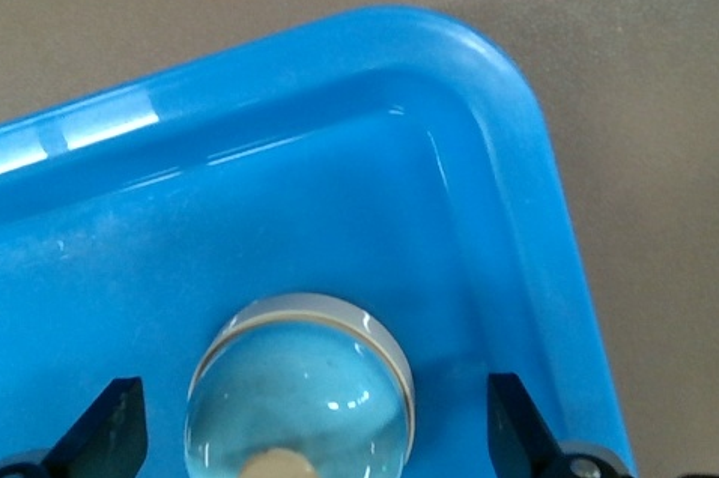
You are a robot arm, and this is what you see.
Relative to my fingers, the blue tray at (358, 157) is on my right.
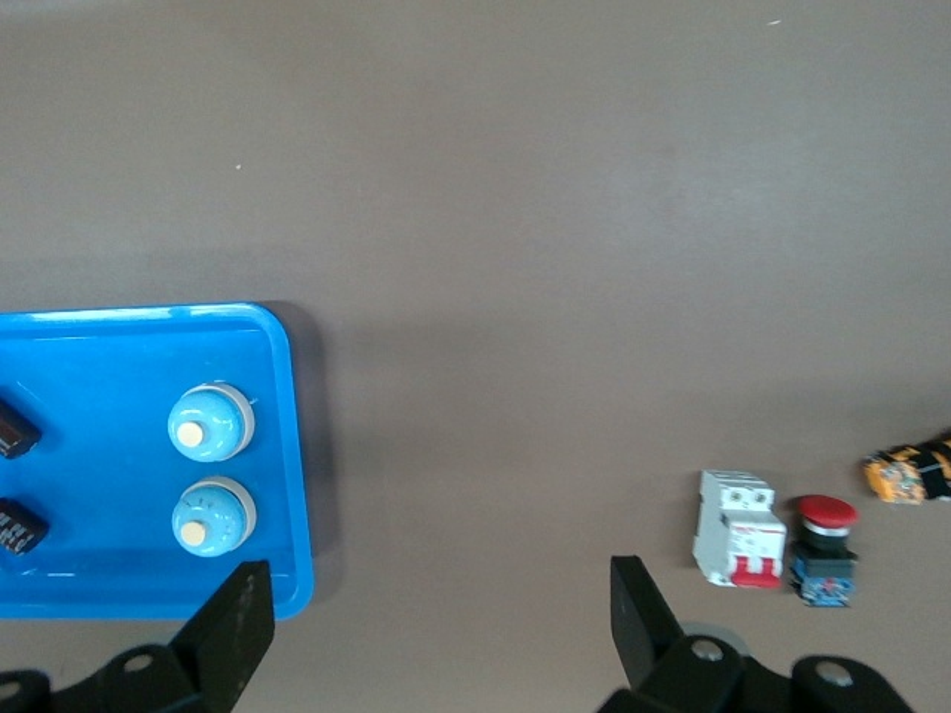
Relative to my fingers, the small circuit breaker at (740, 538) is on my right.
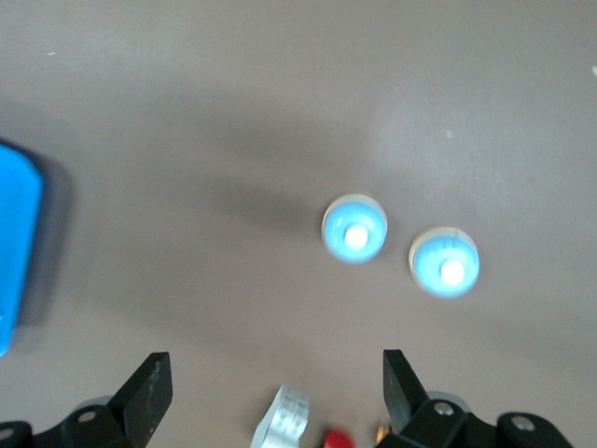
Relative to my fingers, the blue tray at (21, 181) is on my left.
